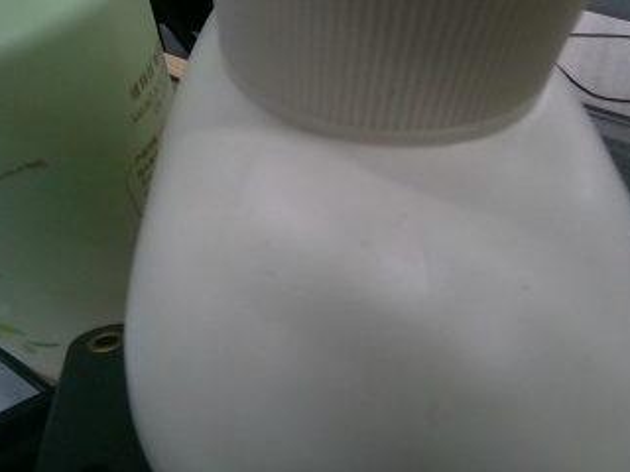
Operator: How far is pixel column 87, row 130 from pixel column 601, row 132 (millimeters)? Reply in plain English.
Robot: From pixel column 87, row 130 to pixel column 601, row 132 it is 1522 millimetres.
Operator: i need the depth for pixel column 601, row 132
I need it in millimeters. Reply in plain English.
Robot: In this image, the depth of pixel column 601, row 132 is roughly 1278 millimetres.
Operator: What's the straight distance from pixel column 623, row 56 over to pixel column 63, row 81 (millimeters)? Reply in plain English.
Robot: In the real scene, pixel column 623, row 56 and pixel column 63, row 81 are separated by 1927 millimetres, point to point.
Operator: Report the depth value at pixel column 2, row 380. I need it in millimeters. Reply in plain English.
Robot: The z-distance from the camera to pixel column 2, row 380 is 210 millimetres.
